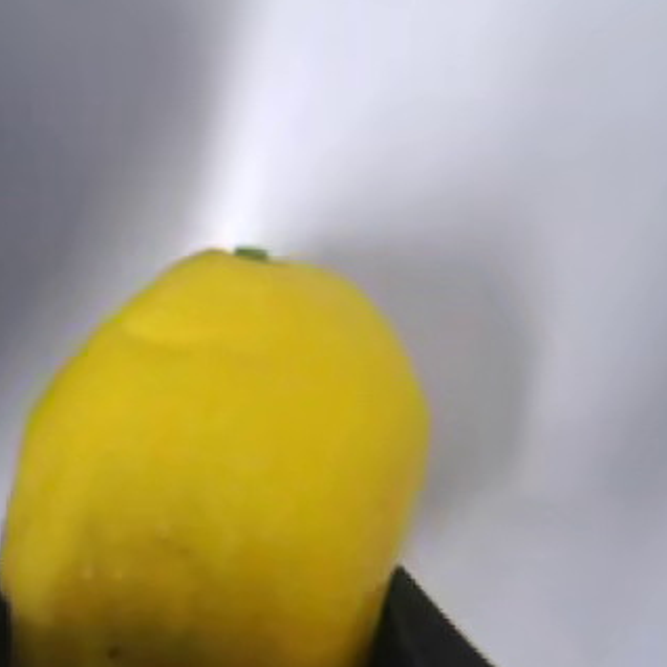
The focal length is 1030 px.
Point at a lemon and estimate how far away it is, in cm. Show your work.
Pixel: (223, 462)
Endpoints: (12, 497), (382, 597)
Size in the image = √((382 - 12)² + (597 - 497)²) = 383 px
Physical size ≈ 4.1 cm
Distance = focal length × physical size / size in the image = 1030 × 4.1 / 383 = 11.0 cm
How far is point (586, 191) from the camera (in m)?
0.143
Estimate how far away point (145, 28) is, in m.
0.157
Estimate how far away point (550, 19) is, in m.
0.140
